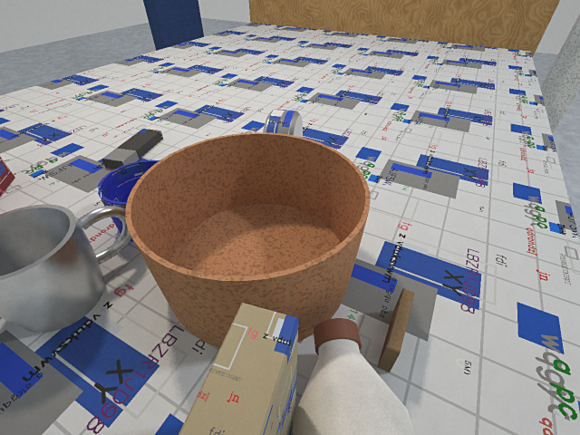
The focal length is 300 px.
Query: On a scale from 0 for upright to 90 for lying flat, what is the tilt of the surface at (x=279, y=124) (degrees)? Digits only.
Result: 62
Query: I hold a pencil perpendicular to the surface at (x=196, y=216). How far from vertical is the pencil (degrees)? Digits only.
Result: 87
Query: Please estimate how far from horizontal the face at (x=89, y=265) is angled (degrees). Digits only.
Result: 85
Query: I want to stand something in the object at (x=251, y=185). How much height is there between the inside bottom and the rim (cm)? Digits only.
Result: 8
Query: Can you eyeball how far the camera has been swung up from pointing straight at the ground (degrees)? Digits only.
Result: 48
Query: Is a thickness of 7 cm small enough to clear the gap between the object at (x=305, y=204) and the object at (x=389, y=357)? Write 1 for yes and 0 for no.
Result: 0
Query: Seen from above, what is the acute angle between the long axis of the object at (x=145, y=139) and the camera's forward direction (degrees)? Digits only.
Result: 13
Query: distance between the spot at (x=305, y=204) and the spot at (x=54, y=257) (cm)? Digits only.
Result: 22
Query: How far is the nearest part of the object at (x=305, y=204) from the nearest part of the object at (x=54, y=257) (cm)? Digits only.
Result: 3
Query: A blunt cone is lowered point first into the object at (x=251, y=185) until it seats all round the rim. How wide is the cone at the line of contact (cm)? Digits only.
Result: 17
